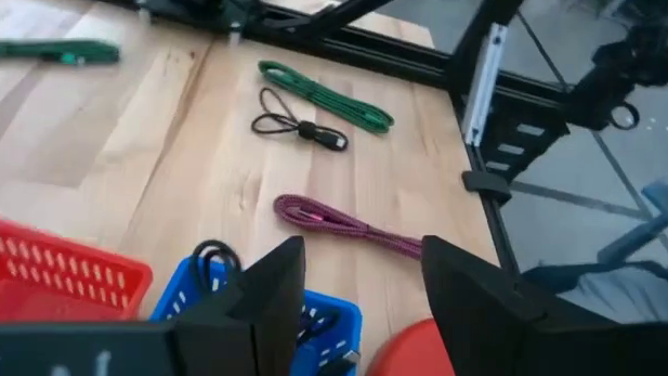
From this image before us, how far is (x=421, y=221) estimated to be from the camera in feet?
1.147

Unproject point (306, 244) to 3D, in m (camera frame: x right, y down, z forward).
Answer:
(-0.023, 0.048, 0.299)

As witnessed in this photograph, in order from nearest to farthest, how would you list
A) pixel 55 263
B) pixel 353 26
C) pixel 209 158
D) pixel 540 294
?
1. pixel 540 294
2. pixel 55 263
3. pixel 209 158
4. pixel 353 26

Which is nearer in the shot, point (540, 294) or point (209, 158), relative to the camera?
point (540, 294)

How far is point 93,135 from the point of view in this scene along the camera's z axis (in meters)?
0.307

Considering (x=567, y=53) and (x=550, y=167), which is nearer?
(x=550, y=167)

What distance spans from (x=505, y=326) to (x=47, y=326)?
2.68 inches

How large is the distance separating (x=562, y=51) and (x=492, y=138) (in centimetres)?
307.6

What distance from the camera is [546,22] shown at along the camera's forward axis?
10.683 ft

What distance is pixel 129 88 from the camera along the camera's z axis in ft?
1.156

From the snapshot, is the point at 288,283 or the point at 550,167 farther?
the point at 550,167

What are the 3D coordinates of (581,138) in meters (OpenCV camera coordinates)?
(1.585, -0.318, 2.223)

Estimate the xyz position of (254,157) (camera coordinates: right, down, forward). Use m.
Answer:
(-0.077, -0.029, 0.342)

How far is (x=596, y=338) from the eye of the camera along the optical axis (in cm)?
4.5

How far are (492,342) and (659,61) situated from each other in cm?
58.4

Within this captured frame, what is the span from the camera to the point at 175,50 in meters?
0.407

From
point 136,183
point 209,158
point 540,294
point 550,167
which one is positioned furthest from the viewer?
point 550,167

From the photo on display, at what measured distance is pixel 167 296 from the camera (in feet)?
0.619

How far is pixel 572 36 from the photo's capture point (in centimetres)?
322.1

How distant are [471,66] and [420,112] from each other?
97 mm

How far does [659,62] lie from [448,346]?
1.892ft

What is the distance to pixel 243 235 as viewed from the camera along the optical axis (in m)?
0.287

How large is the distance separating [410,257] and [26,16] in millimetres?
471
